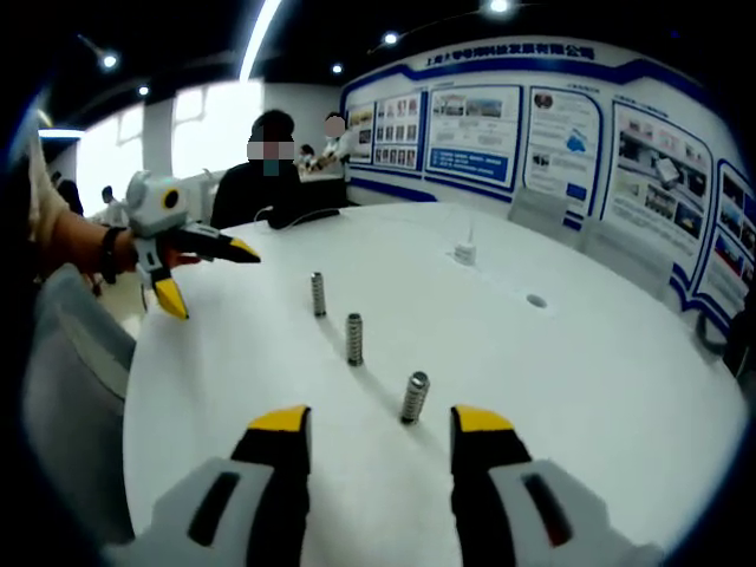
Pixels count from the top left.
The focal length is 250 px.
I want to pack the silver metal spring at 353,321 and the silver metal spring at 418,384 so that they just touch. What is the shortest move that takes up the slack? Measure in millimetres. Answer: 68
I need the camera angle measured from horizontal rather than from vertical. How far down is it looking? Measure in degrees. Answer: 29
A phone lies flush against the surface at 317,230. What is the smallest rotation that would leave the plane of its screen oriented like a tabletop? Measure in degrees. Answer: 0
